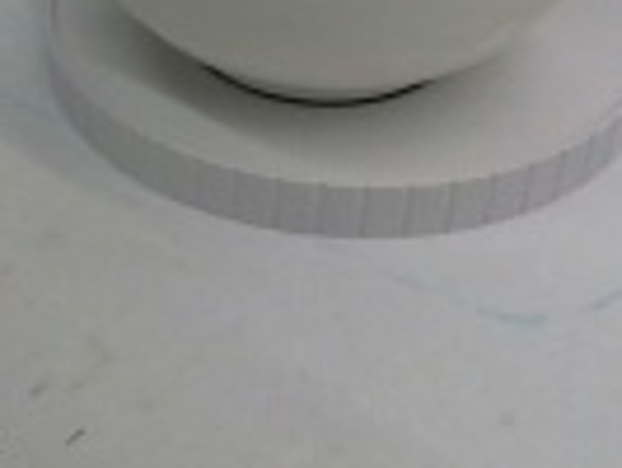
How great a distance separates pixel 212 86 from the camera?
0.854 feet

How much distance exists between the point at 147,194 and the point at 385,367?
77 millimetres

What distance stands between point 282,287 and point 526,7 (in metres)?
0.079

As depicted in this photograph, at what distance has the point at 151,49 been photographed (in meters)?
0.271

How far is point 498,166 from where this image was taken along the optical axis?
0.802 ft

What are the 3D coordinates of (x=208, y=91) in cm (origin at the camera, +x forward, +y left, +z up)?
(25.9, 2.6, 3.5)

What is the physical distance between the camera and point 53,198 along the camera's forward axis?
0.246 m

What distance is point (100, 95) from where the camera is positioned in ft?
0.841

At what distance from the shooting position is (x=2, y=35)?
0.299 m

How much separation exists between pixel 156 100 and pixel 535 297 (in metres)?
0.103

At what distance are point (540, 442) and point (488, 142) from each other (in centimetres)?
8.1

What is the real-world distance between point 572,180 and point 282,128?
0.072 meters

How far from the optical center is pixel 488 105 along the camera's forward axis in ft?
0.859

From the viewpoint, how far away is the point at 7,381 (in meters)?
0.202

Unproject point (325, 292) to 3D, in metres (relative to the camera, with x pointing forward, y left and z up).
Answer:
(0.227, -0.003, -0.013)

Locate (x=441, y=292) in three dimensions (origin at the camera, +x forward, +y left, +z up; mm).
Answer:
(229, -29, -13)

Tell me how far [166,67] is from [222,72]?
0.023 m

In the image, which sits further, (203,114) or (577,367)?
(203,114)

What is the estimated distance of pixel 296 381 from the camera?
0.680ft
